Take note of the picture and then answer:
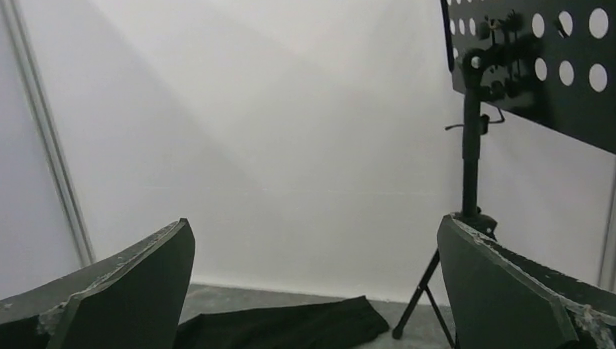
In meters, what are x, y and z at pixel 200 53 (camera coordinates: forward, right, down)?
(0.879, -0.216, -0.243)

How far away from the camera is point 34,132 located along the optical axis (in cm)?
102.9

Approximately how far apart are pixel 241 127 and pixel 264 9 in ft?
0.78

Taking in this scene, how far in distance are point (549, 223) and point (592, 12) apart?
53.8 cm

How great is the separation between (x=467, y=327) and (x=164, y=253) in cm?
8.7

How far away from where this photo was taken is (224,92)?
2.926 ft

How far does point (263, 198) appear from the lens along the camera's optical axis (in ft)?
3.10

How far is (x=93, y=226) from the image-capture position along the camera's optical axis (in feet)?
3.71

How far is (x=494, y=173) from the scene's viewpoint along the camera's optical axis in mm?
779

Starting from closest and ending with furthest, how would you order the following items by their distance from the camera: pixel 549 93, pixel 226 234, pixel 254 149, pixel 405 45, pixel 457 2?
pixel 549 93
pixel 457 2
pixel 405 45
pixel 254 149
pixel 226 234

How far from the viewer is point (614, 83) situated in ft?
1.08

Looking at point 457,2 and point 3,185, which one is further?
point 3,185

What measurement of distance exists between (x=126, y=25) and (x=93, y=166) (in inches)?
14.14

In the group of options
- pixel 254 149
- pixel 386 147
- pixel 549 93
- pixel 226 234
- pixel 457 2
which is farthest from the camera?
pixel 226 234

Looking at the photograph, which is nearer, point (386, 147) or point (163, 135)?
point (386, 147)

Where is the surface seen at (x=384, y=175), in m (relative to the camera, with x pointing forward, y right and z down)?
(0.845, 0.151, 0.002)

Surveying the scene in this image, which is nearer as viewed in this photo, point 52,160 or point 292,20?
point 292,20

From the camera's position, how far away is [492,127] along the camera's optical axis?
754mm

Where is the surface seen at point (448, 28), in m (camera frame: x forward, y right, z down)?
(0.633, 0.208, -0.215)

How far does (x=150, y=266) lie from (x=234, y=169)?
0.84 metres

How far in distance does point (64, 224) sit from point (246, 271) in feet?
1.61

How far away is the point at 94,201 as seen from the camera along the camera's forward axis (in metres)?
1.10

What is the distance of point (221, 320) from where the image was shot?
2.662 feet
